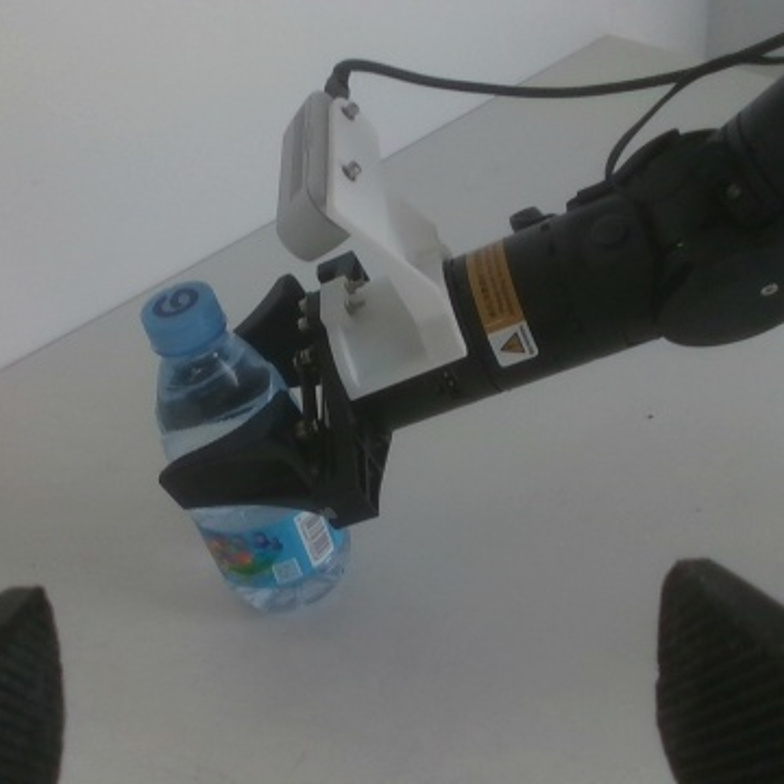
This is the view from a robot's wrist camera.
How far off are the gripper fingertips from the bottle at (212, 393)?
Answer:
28 cm
